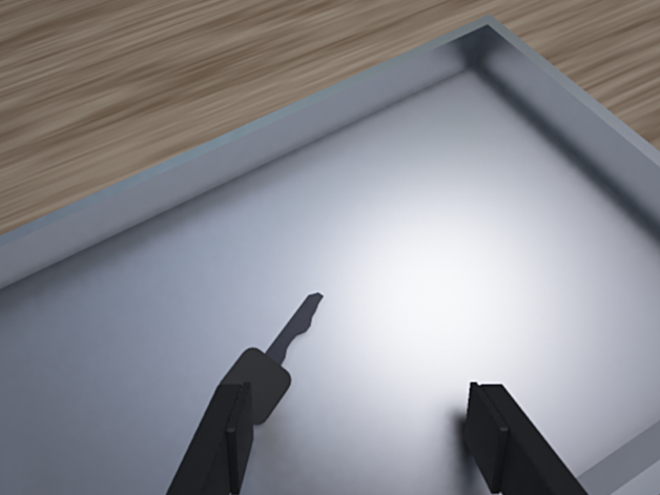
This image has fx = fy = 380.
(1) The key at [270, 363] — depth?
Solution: around 12.9 centimetres
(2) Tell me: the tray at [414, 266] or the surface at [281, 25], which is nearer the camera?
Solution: the tray at [414, 266]
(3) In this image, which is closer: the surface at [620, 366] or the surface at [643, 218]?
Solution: the surface at [620, 366]
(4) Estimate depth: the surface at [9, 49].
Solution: around 22.6 centimetres
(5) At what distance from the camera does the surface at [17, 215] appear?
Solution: around 17.3 centimetres
